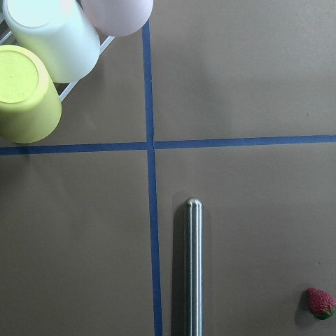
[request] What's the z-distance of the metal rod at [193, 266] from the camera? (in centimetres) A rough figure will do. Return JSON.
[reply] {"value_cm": 39}
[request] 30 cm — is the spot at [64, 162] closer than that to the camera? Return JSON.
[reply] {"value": false}
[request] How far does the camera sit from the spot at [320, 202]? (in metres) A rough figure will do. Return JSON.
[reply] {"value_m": 0.42}
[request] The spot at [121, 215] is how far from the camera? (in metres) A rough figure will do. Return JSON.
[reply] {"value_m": 0.40}
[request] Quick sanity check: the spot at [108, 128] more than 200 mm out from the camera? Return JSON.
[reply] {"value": true}
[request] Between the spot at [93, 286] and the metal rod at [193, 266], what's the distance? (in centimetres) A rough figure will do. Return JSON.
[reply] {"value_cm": 12}
